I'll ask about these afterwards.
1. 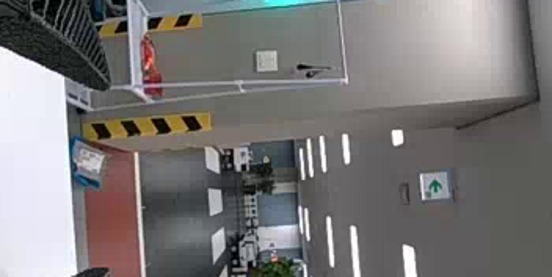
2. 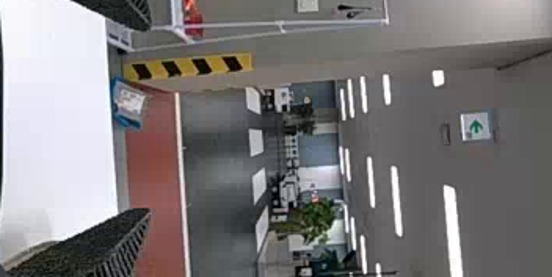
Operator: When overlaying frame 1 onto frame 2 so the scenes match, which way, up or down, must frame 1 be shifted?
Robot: up
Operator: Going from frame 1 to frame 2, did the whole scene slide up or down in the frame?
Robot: up
